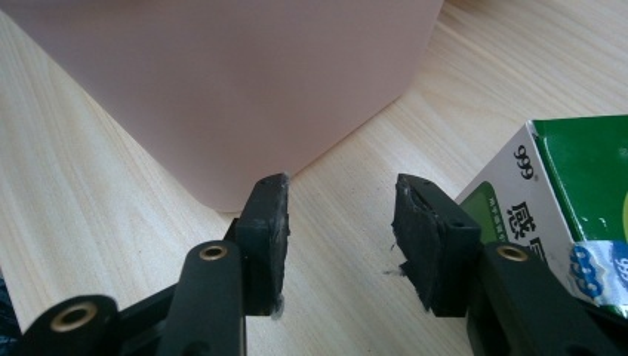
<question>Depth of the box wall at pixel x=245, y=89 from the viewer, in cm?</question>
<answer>9.9 cm.</answer>
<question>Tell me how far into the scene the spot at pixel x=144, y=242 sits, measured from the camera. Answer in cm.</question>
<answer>16.4 cm.</answer>
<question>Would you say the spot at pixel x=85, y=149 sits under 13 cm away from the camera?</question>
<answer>No.</answer>
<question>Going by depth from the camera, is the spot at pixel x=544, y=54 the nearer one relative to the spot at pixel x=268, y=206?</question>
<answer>No.</answer>
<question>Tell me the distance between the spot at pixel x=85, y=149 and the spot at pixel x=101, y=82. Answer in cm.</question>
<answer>14.3 cm.</answer>
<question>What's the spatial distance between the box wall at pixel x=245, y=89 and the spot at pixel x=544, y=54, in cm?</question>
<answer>21.2 cm.</answer>
